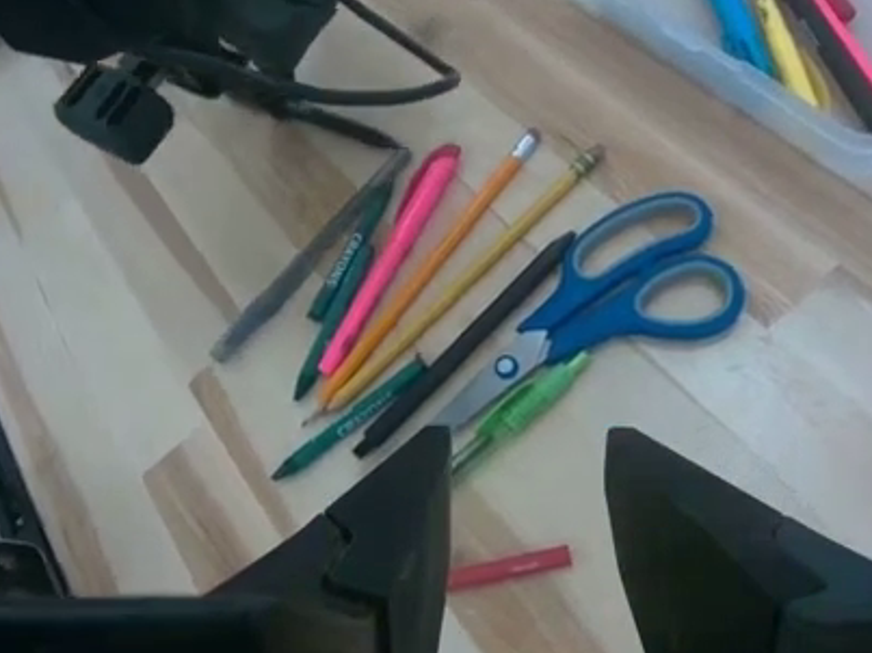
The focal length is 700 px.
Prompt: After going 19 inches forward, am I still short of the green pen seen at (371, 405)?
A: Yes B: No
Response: B

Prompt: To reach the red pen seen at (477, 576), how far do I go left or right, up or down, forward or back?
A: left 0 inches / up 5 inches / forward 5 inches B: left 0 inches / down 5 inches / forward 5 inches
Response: B

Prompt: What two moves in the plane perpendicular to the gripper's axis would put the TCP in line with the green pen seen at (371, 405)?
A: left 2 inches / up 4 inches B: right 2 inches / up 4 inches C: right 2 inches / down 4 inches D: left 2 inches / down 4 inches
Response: D

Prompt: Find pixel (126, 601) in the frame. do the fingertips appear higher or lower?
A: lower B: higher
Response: B

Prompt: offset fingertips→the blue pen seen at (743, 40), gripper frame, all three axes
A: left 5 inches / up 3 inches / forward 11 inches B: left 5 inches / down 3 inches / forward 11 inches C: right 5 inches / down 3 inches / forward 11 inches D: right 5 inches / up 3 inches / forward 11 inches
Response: D

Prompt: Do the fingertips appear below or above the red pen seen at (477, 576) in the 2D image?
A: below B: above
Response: B

